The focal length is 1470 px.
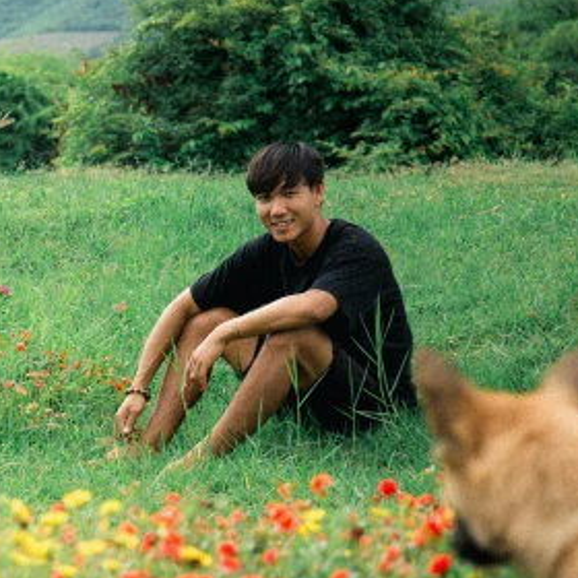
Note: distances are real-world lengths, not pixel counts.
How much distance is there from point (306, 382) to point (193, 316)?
67cm

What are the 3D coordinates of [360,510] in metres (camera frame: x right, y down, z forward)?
(0.25, 0.77, 5.04)

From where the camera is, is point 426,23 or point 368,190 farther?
point 426,23

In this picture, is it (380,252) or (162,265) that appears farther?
(162,265)

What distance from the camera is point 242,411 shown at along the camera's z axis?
21.5 feet

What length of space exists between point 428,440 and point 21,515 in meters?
2.91

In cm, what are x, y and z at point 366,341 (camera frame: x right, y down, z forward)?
(36, 25, 682)

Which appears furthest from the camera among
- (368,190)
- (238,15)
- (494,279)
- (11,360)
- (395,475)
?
(238,15)

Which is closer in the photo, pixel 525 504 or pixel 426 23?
pixel 525 504

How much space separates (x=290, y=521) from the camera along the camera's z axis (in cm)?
409

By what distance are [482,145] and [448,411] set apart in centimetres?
1410

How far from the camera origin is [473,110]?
17.1 meters

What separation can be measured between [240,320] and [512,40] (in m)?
20.2

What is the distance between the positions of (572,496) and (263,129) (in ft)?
47.6

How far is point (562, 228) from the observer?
414 inches

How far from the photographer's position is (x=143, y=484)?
6.28 meters

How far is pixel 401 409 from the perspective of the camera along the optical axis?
6811mm

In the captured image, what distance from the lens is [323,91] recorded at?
16773 mm

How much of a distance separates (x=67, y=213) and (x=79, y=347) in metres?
3.86

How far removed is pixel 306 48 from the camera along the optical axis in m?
16.6

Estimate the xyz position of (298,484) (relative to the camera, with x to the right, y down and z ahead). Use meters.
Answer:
(0.04, 0.82, 6.13)

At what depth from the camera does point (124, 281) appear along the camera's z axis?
32.4 feet

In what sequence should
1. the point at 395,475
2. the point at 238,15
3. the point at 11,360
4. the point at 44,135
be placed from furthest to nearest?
the point at 44,135, the point at 238,15, the point at 11,360, the point at 395,475
